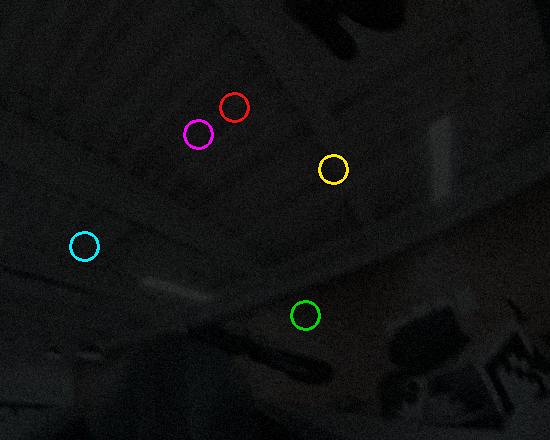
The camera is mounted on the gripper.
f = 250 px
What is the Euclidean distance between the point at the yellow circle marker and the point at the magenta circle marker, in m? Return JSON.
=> {"value_m": 1.55}
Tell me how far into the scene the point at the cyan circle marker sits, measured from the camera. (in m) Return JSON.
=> {"value_m": 2.76}
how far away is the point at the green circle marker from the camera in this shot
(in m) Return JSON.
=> {"value_m": 3.88}
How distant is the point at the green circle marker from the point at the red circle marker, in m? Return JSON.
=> {"value_m": 3.08}
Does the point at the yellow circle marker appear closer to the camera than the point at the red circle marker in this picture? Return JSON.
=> {"value": false}
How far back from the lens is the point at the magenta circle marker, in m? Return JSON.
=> {"value_m": 2.14}
